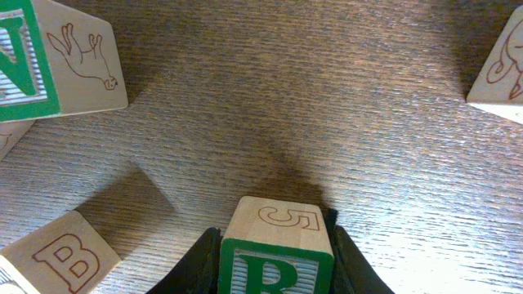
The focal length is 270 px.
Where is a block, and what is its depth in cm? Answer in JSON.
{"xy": [276, 257], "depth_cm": 6.9}
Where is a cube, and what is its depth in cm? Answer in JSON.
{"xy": [496, 91], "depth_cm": 7.5}
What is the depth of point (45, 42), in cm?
6.7
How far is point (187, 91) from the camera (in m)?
0.096
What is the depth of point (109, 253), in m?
0.111
